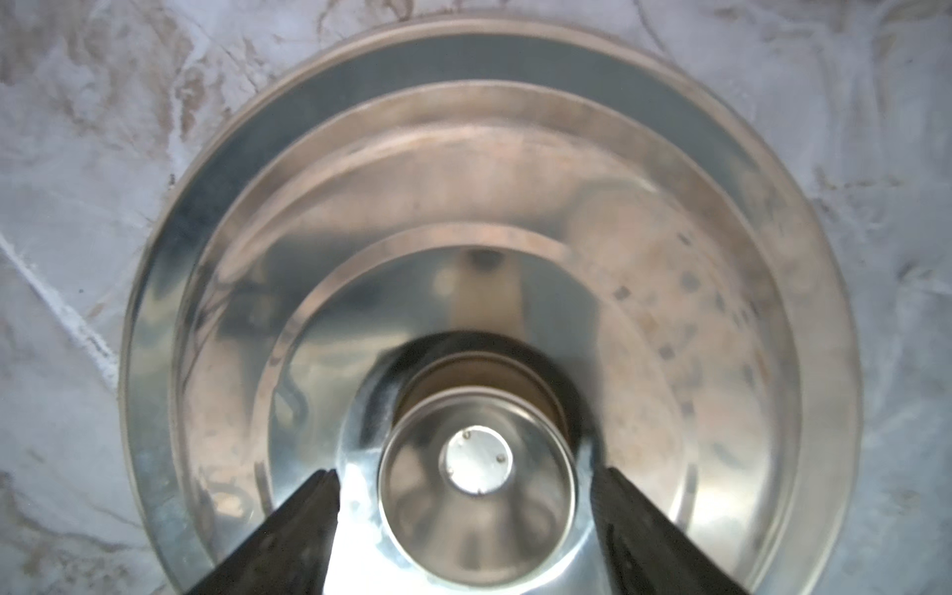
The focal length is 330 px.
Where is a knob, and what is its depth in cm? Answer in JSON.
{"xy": [479, 490], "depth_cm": 10.6}
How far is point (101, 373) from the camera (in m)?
0.129
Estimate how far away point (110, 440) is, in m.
0.131
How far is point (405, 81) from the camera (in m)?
0.106
